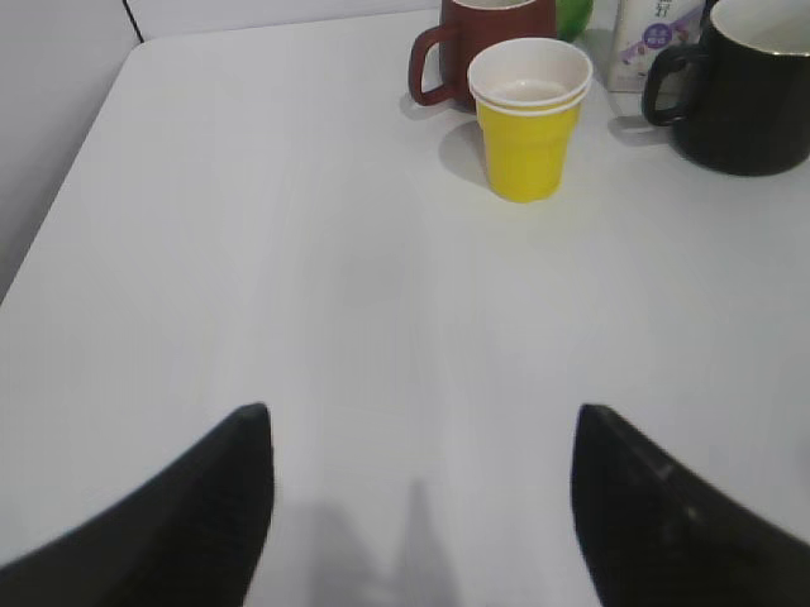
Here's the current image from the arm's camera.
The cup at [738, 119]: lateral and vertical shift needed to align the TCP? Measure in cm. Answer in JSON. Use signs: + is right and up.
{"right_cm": 19.8, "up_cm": 3.1}
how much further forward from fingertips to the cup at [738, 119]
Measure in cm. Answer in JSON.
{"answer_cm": 29.5}
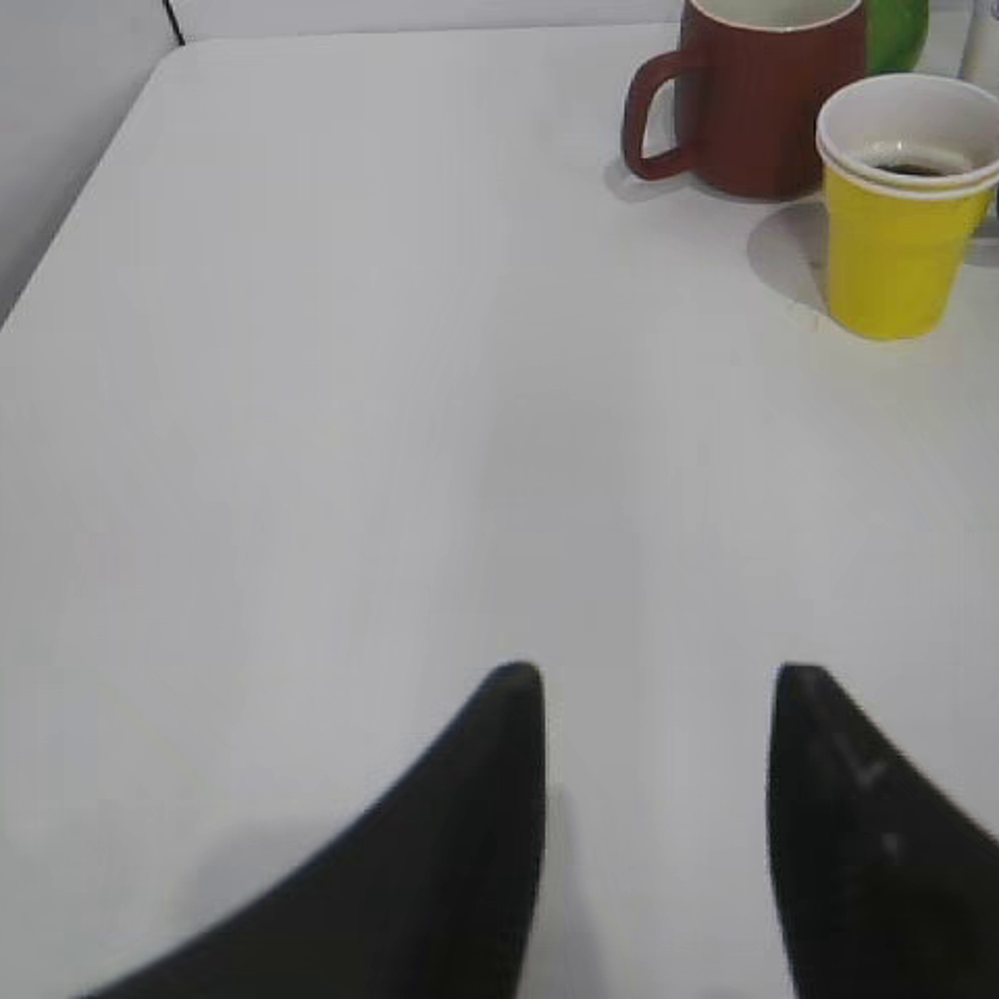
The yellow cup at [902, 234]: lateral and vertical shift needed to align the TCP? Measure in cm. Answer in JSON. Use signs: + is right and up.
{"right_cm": 9.4, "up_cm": 2.1}
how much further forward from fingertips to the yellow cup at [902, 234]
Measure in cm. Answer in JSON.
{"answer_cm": 27.8}
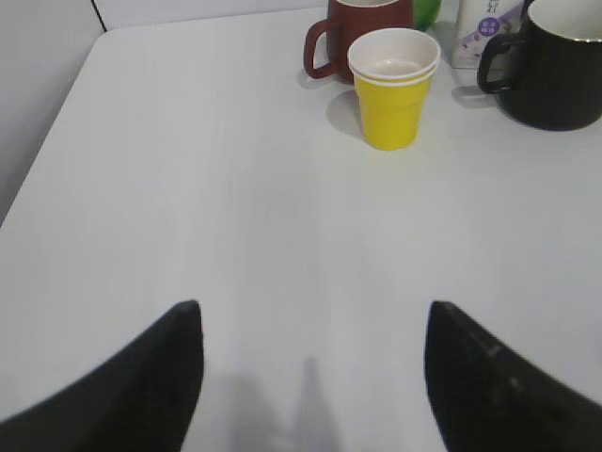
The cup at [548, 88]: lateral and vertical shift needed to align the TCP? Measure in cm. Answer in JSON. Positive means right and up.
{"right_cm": 19.9, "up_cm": 3.1}
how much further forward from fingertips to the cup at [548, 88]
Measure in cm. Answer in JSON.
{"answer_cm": 29.5}
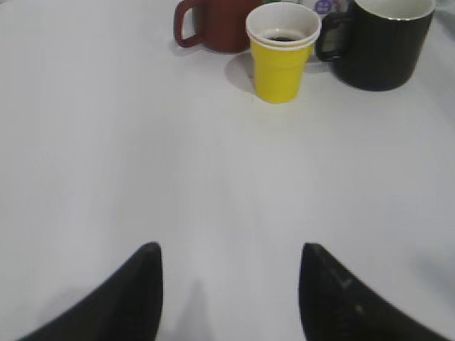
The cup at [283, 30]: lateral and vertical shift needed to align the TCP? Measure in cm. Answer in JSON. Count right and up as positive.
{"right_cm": 6.0, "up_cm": 7.1}
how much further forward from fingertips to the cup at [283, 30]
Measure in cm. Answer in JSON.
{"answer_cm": 32.2}
